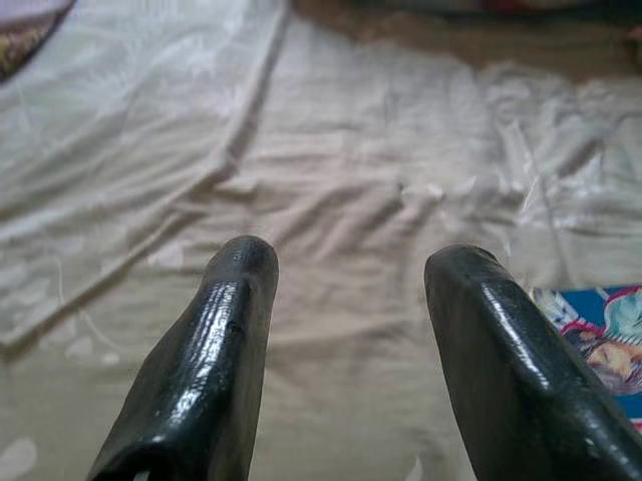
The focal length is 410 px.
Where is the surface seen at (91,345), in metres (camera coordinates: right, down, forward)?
(-0.150, 0.068, 0.262)

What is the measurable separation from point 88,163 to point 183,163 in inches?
3.21

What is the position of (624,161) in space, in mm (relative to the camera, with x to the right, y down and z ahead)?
(335, -88, 441)

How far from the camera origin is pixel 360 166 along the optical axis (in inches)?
15.33

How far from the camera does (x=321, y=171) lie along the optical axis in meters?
0.38

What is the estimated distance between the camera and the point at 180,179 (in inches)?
14.05

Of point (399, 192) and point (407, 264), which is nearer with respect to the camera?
point (407, 264)

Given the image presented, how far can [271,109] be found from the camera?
0.44 metres

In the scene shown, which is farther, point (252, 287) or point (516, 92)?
point (516, 92)

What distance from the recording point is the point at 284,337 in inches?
10.89

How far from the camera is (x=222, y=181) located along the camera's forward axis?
1.184 feet

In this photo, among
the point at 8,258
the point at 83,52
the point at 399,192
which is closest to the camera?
the point at 8,258

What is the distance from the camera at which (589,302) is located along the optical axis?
12.00 inches

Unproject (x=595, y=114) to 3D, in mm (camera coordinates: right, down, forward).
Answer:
(341, -157, 497)

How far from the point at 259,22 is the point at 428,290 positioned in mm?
564

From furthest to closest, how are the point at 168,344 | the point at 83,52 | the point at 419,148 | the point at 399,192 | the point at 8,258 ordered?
1. the point at 83,52
2. the point at 419,148
3. the point at 399,192
4. the point at 8,258
5. the point at 168,344

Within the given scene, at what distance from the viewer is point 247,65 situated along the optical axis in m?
0.49

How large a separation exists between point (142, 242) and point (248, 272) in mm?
265

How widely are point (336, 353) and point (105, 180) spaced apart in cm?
24.7

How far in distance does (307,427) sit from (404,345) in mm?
86

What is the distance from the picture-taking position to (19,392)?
24.2 cm

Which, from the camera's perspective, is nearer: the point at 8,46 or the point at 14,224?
the point at 14,224

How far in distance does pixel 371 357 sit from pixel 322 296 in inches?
2.23
